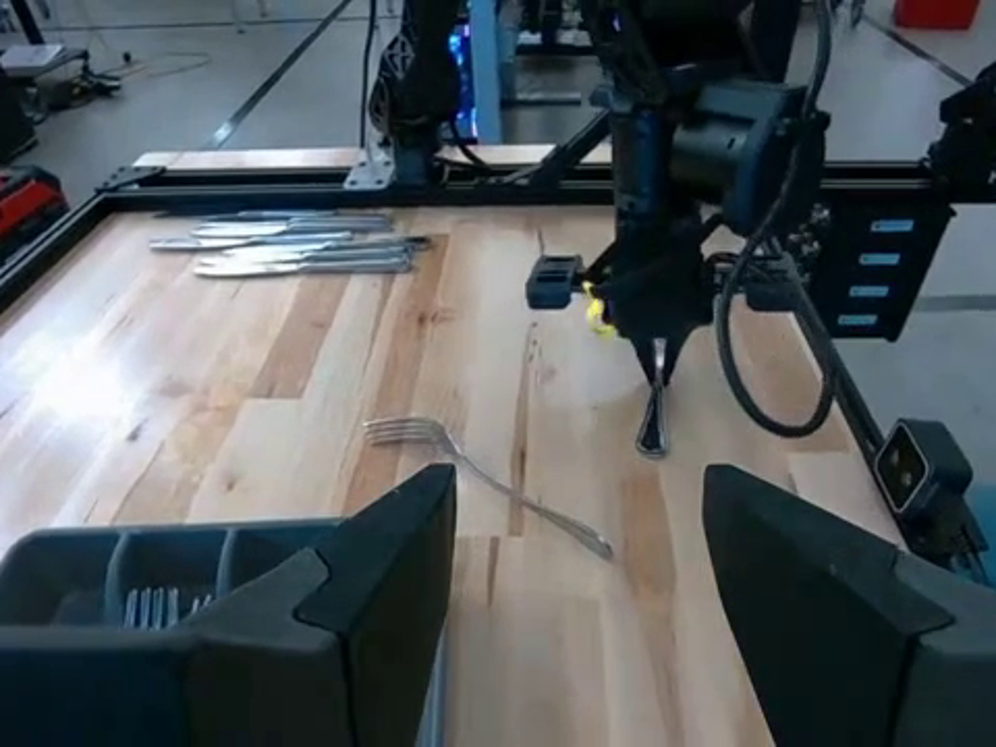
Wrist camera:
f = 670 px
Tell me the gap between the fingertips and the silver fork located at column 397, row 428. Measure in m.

0.391 meters

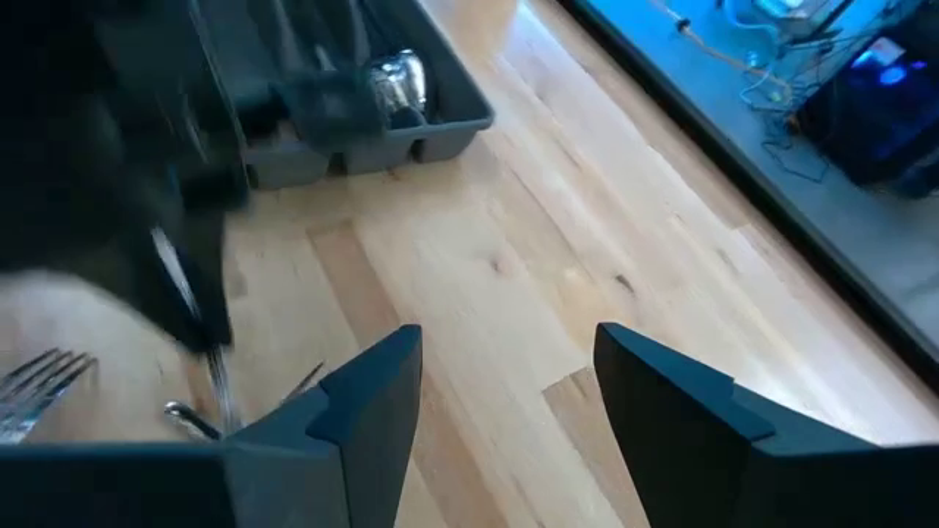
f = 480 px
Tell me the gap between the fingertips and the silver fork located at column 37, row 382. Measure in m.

0.247 meters

